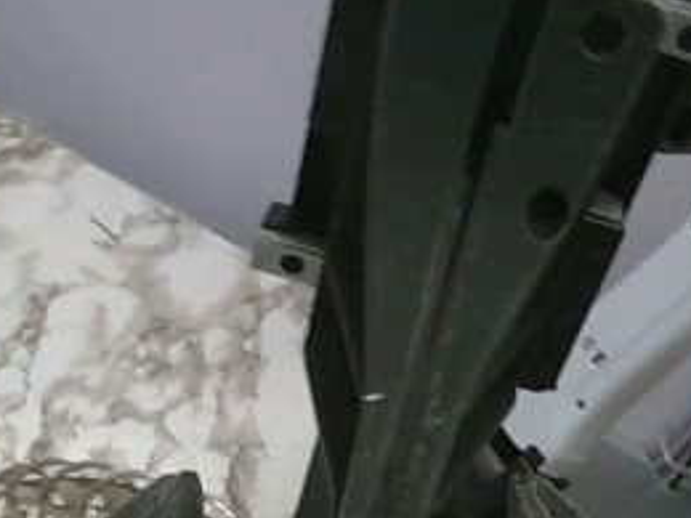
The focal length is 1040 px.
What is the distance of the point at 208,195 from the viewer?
89.3 cm

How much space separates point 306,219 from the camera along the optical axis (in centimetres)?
24.6

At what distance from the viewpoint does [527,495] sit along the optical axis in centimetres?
12.9

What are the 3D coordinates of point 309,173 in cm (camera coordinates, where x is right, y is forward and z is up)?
(-0.8, 24.1, 1.9)

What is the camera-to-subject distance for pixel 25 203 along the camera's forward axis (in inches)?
30.11

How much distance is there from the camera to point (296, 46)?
0.82 meters

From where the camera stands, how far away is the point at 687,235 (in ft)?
1.81

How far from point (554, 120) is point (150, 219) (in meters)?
0.67

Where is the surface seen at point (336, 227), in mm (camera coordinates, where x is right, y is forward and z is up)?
(-2, 223, 6)

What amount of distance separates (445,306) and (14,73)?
0.75 metres

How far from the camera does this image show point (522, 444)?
1.875 ft

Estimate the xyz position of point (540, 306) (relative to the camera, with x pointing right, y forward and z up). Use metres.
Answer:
(0.043, 0.226, -0.011)

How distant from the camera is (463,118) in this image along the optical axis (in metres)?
0.19

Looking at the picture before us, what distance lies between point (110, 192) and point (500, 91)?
668mm

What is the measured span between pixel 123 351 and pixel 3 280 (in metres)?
0.09

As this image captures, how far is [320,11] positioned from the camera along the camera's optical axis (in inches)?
31.69

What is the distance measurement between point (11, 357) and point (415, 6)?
0.52 meters

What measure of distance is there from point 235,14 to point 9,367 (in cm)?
32.9
